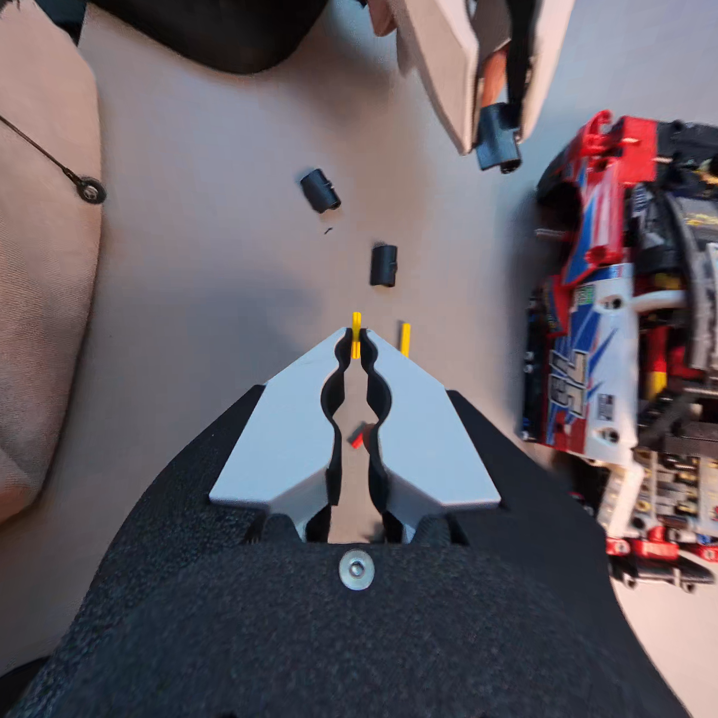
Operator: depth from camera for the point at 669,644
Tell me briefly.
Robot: The point at 669,644 sits about 17.8cm away.
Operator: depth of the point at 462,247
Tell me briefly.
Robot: Estimated at 19.2cm.
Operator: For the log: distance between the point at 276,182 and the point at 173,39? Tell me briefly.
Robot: Best guess: 10.4cm.
